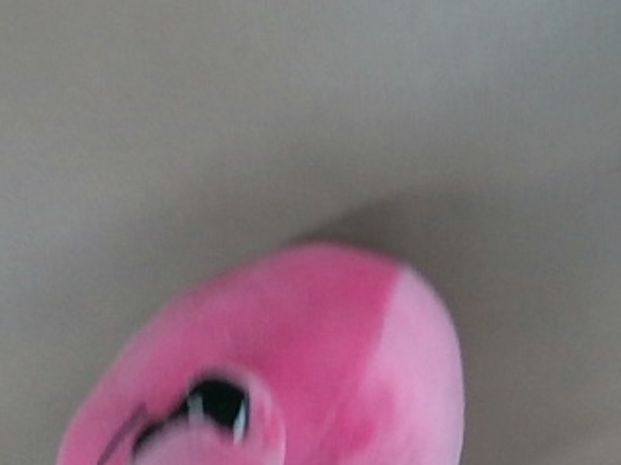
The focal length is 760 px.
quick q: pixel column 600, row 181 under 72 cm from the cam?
yes
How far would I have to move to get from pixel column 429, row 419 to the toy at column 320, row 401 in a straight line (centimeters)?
5.2 cm
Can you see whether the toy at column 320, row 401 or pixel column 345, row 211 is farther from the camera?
pixel column 345, row 211
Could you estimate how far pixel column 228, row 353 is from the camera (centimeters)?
24.3 cm
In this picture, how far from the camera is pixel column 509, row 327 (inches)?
14.0 in
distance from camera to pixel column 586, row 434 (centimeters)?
36.3 cm
